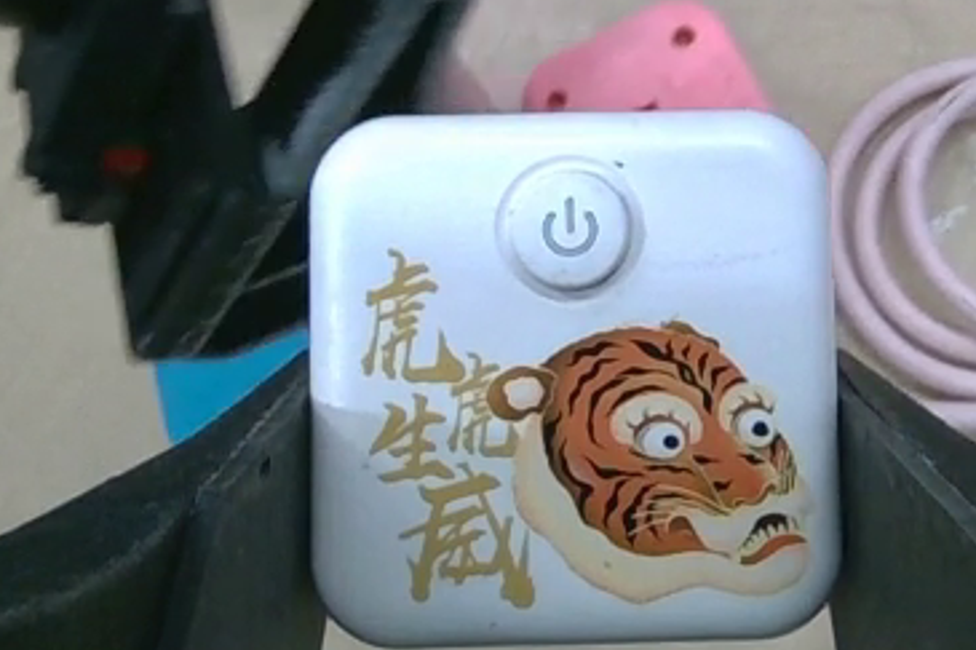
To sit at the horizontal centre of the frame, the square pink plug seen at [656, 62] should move left.
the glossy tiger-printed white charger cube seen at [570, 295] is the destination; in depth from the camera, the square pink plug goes closer
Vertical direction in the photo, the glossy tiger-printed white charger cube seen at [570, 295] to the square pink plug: up.
